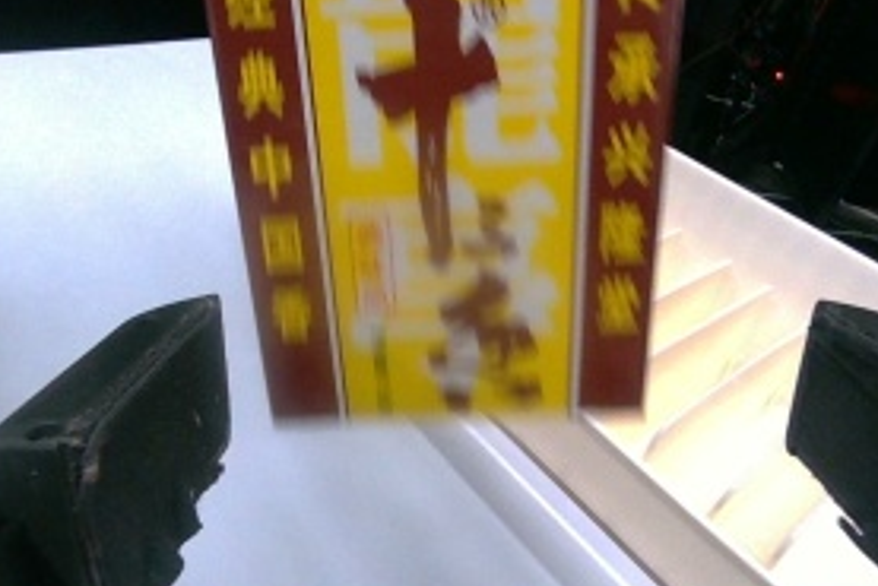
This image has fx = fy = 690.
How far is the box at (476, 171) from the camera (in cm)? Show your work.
Physical size ≈ 5.0 cm
Endpoints: (232, 171), (660, 171)
Size in pixels = 660 − 232 = 428 px
Depth = focal length × physical size ÷ size in pixels = 690 × 5.0 ÷ 428 = 8.1 cm
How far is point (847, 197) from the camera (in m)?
1.785
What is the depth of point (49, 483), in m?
0.069
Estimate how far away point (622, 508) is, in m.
0.252
